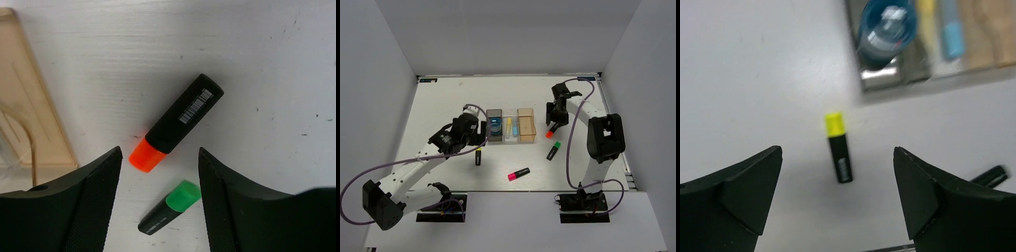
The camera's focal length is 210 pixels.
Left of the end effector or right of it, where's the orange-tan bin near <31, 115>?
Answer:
left
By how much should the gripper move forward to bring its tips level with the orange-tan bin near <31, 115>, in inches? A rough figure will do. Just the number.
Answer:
2
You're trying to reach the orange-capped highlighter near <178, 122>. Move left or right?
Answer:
right
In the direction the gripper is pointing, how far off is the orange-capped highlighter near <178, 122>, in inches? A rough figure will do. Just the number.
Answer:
1
